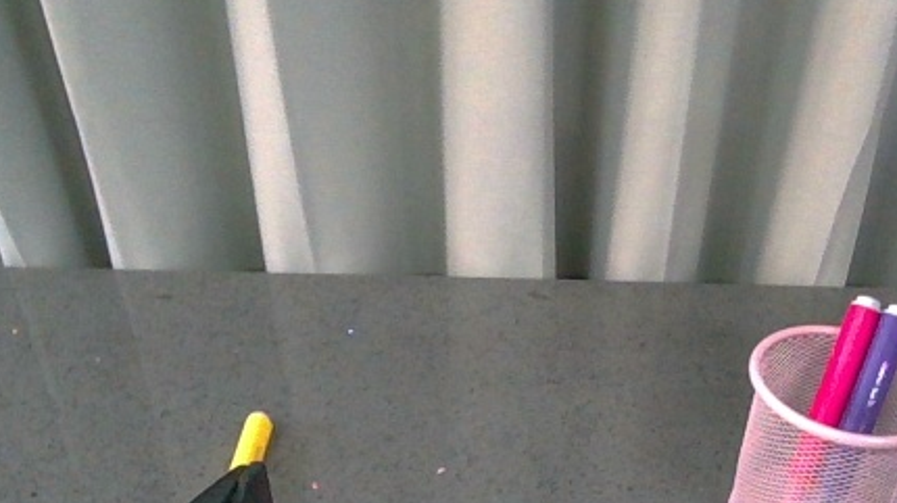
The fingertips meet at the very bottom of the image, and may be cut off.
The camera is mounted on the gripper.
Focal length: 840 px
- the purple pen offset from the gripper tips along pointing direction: 23 centimeters
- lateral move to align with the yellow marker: 16 centimeters to the left
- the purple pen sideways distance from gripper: 15 centimeters to the right
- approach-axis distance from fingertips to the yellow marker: 30 centimeters
